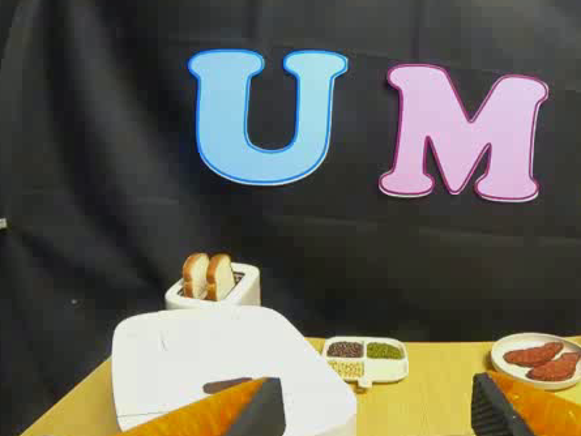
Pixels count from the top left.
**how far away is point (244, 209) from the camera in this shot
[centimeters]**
87 centimeters

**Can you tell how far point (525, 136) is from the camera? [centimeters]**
76 centimeters

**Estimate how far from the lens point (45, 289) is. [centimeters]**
89 centimeters

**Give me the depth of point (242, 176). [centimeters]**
86 centimeters

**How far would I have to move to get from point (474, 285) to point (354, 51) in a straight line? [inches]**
25 inches

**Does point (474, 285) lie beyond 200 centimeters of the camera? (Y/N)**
N

